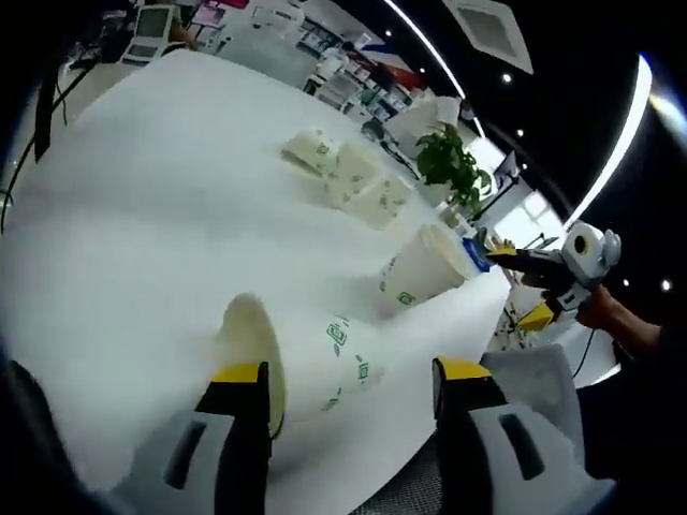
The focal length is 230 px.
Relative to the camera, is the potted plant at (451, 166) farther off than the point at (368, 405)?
yes
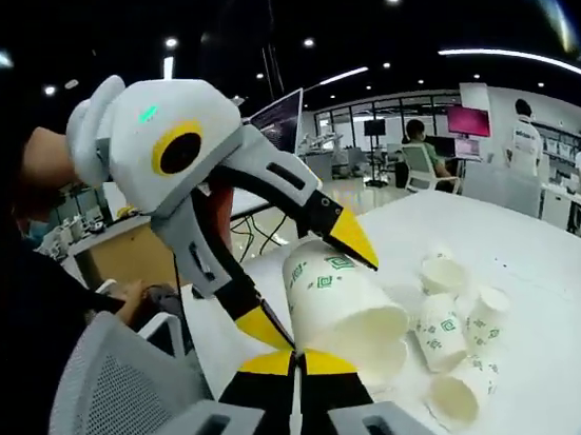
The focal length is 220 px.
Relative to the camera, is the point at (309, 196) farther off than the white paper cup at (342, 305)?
yes
